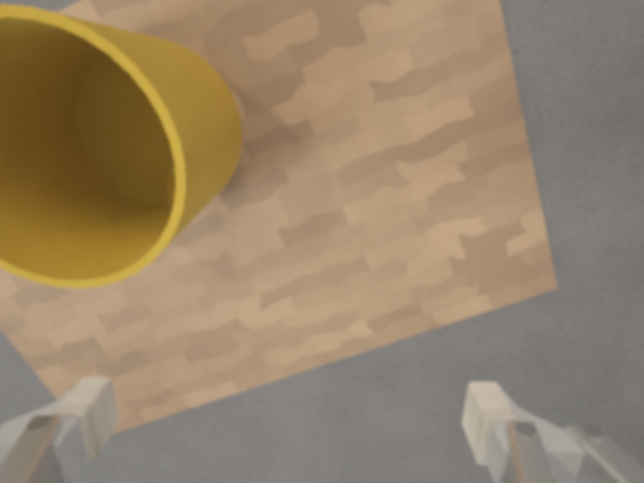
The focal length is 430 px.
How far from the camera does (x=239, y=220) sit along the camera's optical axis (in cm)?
24.1

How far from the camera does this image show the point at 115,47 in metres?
0.122

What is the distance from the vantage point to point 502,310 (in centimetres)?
26.1

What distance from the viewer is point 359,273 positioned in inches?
9.89

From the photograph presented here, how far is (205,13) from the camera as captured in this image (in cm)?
20.6

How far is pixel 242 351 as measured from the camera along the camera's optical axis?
10.67 inches

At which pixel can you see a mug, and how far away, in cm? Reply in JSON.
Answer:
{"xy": [63, 141], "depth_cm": 20.8}

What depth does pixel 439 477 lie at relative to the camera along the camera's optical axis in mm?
311

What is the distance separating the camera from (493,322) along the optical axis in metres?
0.264

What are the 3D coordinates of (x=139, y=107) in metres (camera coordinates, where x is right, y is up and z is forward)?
(-0.091, 0.065, 0.217)
